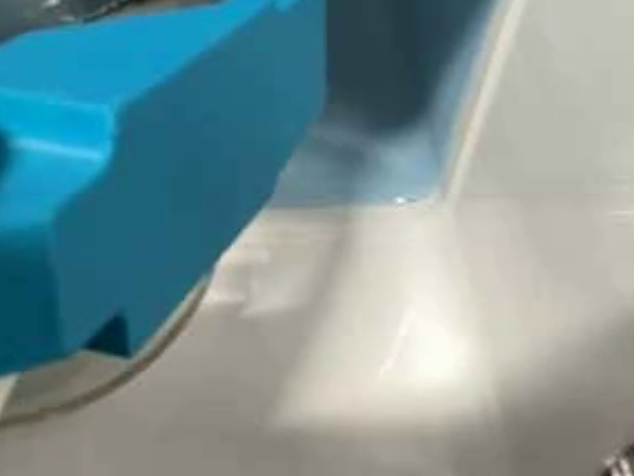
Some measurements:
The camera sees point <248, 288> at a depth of 21.5 centimeters.
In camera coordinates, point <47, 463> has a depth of 19.1 centimeters.
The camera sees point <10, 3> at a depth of 12.4 centimeters.
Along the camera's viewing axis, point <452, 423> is 20.0 centimeters out.
